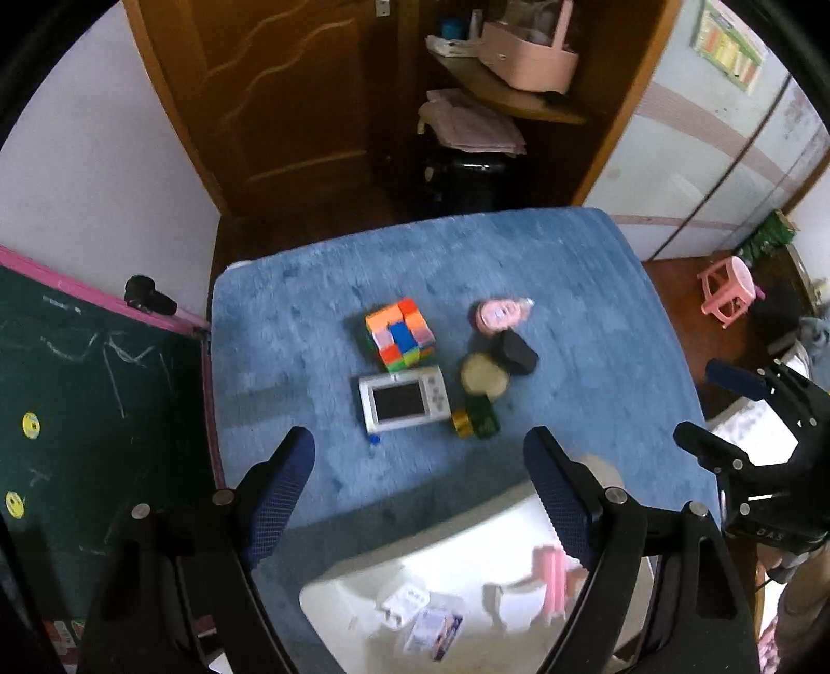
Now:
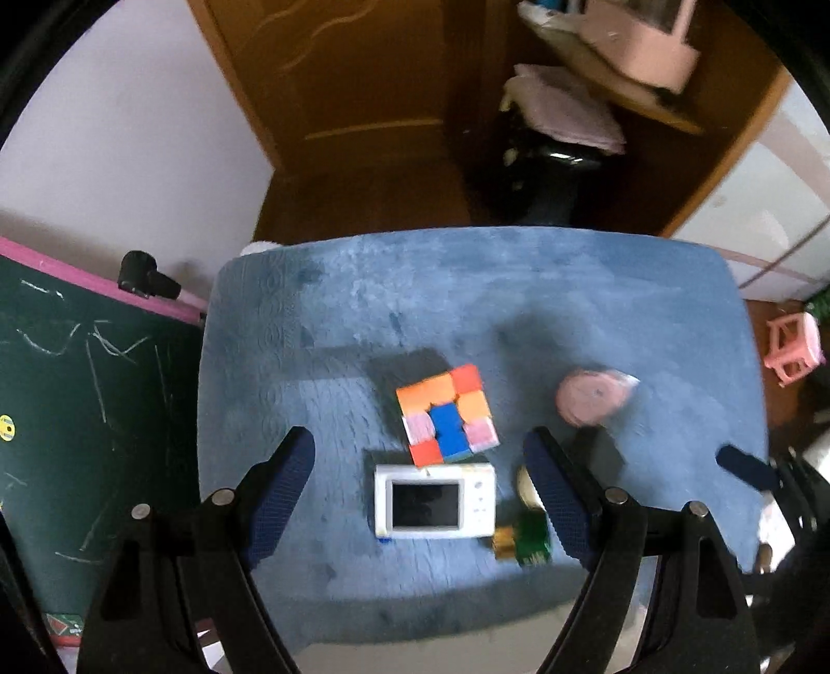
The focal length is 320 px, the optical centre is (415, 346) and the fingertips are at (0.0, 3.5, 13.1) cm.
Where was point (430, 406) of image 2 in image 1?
[388, 324]
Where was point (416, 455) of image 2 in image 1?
[385, 356]
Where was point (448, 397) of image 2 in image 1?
[398, 318]
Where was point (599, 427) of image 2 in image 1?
[509, 332]
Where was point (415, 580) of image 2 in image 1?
[404, 473]
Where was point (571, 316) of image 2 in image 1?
[478, 269]
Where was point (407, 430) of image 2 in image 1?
[376, 340]
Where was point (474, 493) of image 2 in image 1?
[430, 386]
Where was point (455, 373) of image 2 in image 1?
[400, 304]
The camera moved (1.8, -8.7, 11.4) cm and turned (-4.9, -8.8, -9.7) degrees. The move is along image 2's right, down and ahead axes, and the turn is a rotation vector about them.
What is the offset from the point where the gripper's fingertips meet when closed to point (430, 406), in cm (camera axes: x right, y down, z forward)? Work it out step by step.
In image 1: (388, 324)
Lens distortion: small
With the camera's turn undone = (388, 324) rotated by (4.9, 8.8, 9.7) degrees = (443, 296)
Shift in y = 296 - 406 = -110 px
Pixels from centre = 296 - 346 = -50 px
Depth = (focal length * move down - pixels from centre * move ahead) / shift = (320 * (-8.7) - (-50) * 11.4) / (-110) = (-2784 - (-570)) / (-110) = -2214 / (-110) = 20.1 cm
Right of the camera = (x - centre x) * depth / focal length = (430 - 415) * 20.1 / 320 = 0.9 cm
Down from the camera = (y - centre y) * depth / focal length = (406 - 346) * 20.1 / 320 = 3.8 cm
Offset = (right, down, depth) - fingertips = (0.9, 3.8, 20.1) - (0.0, 3.5, 13.1) = (0.9, 0.3, 7.0) cm
Would closing now pinch that exact spot? no
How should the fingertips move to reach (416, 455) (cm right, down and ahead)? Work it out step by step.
In image 1: (385, 356)
Lens distortion: small
With the camera's turn undone = (385, 356) rotated by (4.9, 8.8, 9.7) degrees = (435, 328)
Shift in y = 328 - 455 = -127 px
Pixels from centre = 328 - 346 = -18 px
Depth = (focal length * move down - pixels from centre * move ahead) / shift = (320 * (-8.7) - (-18) * 11.4) / (-127) = (-2784 - (-205.2)) / (-127) = -2578.8 / (-127) = 20.3 cm
Right of the camera ≈ 0.1 cm
Down from the camera ≈ 7.2 cm
Offset = (right, down, depth) - fingertips = (0.1, 7.2, 20.3) - (0.0, 3.5, 13.1) = (0.1, 3.7, 7.2) cm
Would closing now pinch that exact spot? no
